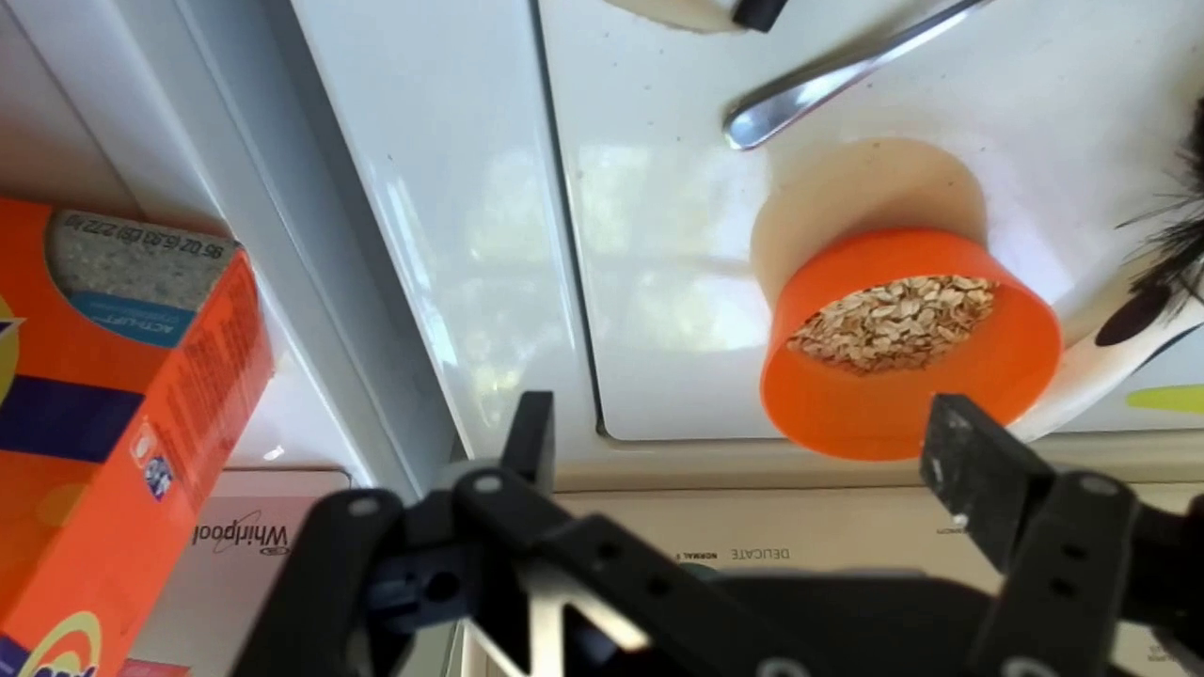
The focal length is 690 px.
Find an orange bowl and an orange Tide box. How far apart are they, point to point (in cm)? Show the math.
Orange bowl: at (847, 415), depth ≈ 33.7 cm
Orange Tide box: at (135, 355), depth ≈ 26.7 cm
Gap in the image plane ≈ 30.1 cm
Depth gap = 33.7 − 26.7 = 7.0 cm
Straight-line distance = √(gap in the image plane² + depth gap²) = √(30.1² + 7.0²) = 30.9 cm
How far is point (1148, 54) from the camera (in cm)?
23.4
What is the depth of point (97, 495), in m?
0.235
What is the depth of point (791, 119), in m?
0.260
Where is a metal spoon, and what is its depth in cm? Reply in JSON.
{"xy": [804, 87], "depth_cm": 25.1}
